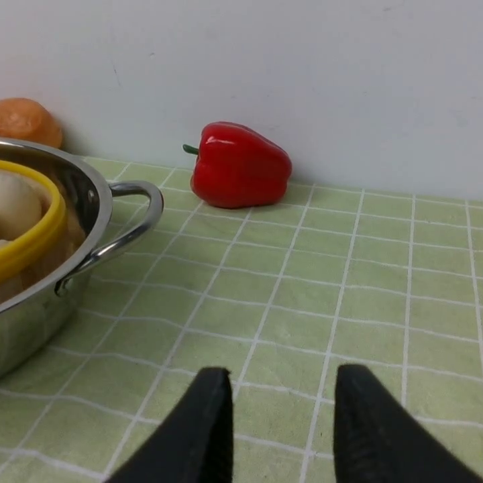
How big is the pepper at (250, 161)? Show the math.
True size ≈ 8.8 cm
Endpoints: (194, 169), (289, 157)
Apparent size = √((289 - 194)² + (169 - 157)²) = 96 px
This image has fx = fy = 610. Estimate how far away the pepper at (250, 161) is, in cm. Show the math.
Depth = focal length × true size / apparent size = 610 × 8.8 / 96 = 55.9 cm
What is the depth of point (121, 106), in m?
0.614
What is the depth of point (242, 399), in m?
0.357
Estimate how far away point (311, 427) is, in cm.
34.0
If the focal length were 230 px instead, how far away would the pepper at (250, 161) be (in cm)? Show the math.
Depth = focal length × true size / apparent size = 230 × 8.8 / 96 = 21.1 cm
